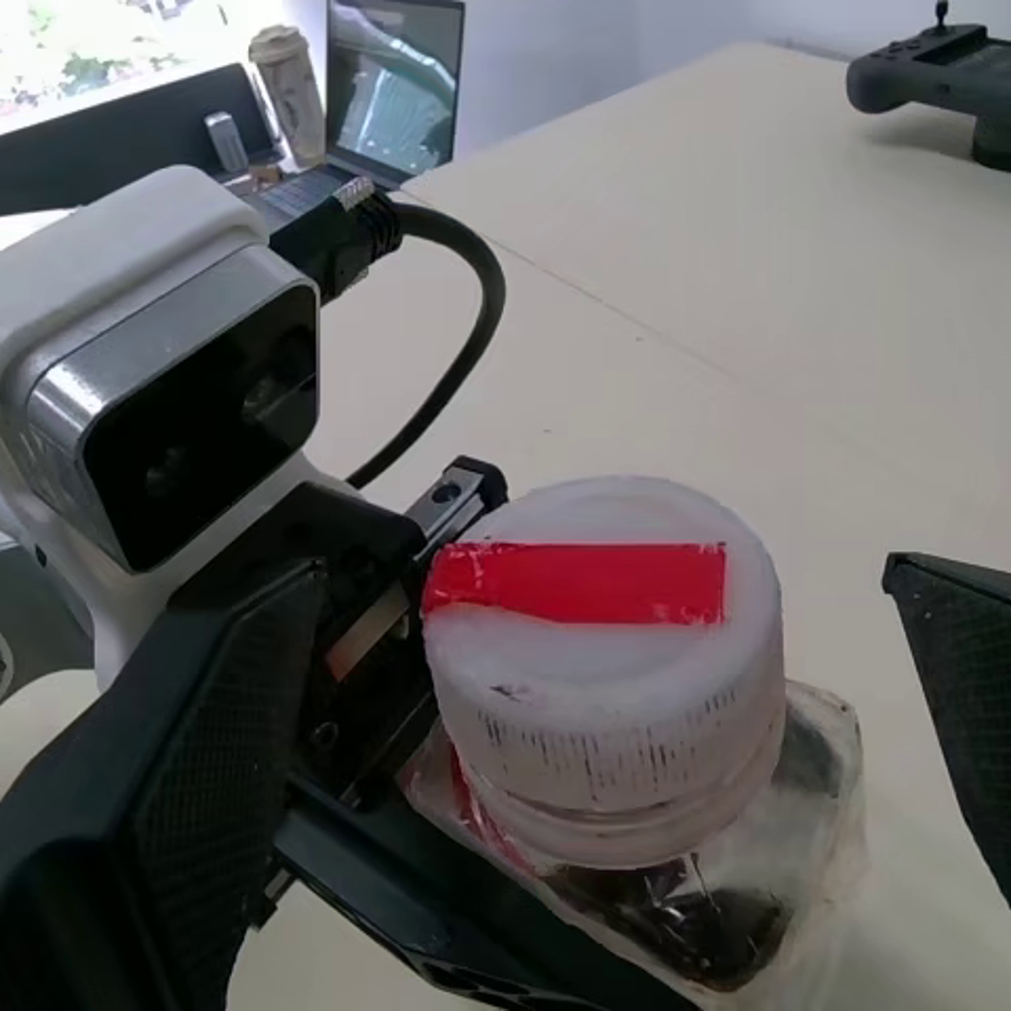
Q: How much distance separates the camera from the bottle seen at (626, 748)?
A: 8.9 cm
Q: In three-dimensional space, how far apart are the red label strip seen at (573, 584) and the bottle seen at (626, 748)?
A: 2.1 cm
